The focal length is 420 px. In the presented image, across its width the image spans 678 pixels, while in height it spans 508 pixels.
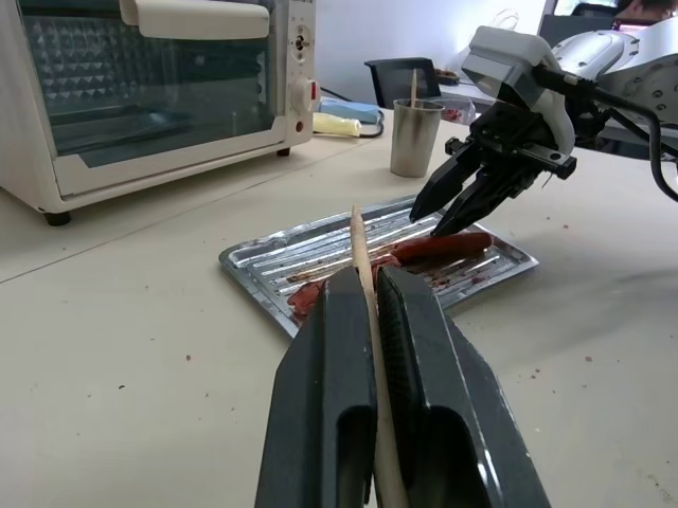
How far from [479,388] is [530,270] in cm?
29.8

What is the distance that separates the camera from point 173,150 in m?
0.398

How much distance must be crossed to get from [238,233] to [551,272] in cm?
26.0

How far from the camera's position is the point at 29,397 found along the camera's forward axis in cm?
19.8

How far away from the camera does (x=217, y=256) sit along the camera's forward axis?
1.064 feet

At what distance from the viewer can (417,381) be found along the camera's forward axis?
62 millimetres

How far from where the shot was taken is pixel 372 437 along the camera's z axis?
61 millimetres

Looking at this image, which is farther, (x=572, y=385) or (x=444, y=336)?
(x=572, y=385)

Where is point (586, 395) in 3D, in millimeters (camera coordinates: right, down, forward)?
(134, 76, 225)

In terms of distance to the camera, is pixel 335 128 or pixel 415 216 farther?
pixel 335 128

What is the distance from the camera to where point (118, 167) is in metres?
0.359

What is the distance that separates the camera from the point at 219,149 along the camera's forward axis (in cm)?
43.9

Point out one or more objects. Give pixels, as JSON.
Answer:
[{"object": "wooden skewer", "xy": [362, 270]}]

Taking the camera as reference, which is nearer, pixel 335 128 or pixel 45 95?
pixel 45 95

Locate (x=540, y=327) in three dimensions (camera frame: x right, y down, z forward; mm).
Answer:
(133, 48, 274)

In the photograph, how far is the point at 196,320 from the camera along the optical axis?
0.257 meters

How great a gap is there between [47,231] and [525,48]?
0.380m

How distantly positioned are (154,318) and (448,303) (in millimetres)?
188
